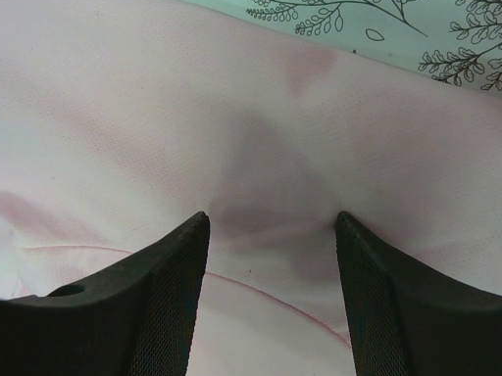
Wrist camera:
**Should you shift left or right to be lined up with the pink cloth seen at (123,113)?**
Left.

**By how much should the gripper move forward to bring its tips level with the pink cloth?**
3.7cm.

